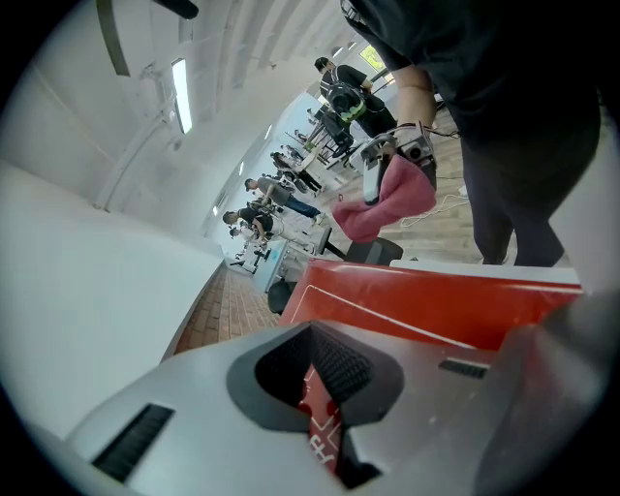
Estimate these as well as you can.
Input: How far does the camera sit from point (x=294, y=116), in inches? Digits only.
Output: 125.6
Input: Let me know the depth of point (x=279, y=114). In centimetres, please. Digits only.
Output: 302.4
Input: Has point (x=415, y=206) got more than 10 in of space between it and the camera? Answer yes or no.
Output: no
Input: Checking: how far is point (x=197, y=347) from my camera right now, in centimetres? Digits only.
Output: 38.7
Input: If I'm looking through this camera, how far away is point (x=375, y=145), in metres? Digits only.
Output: 0.203
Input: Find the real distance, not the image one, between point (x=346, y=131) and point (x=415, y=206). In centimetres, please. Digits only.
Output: 370.8
